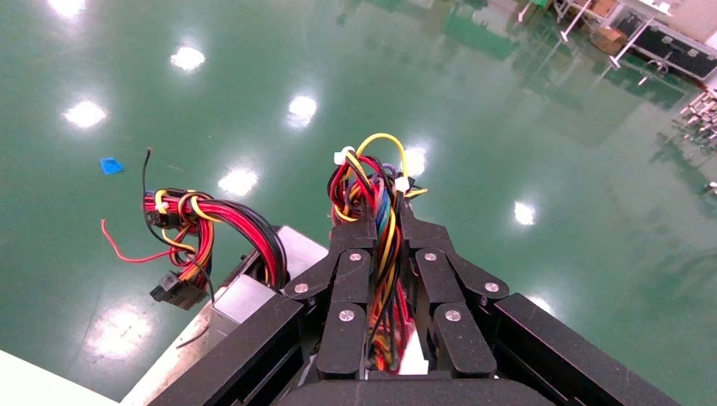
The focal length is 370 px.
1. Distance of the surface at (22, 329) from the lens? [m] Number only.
0.93
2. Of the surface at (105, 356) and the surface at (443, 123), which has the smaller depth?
surface at (105, 356)
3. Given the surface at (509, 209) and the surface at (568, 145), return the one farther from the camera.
surface at (568, 145)
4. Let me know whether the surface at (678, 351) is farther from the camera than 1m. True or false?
True.
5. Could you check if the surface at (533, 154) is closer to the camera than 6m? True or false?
True.
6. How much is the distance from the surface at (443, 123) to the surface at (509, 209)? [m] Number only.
0.75
